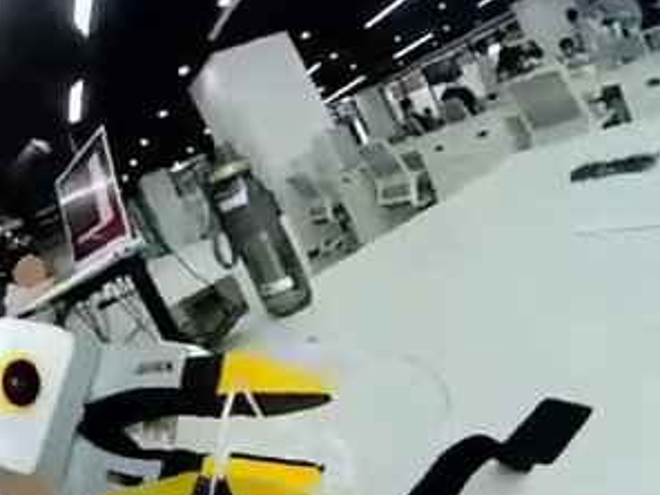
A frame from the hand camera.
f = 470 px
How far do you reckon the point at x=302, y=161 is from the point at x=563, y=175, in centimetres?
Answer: 399.7 centimetres
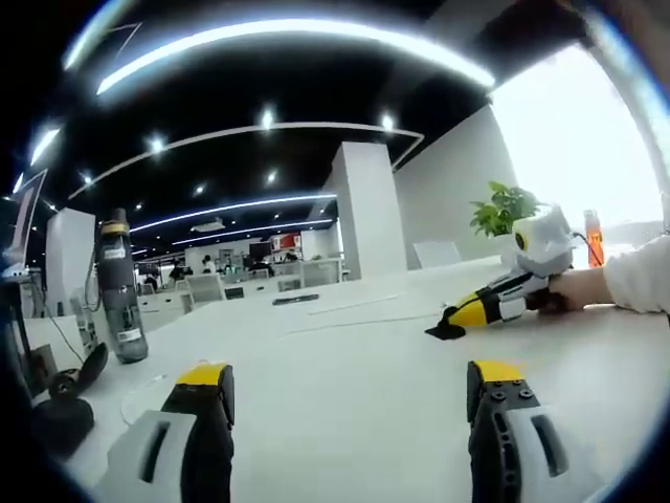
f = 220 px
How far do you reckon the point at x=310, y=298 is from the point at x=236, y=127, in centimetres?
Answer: 281.3 centimetres
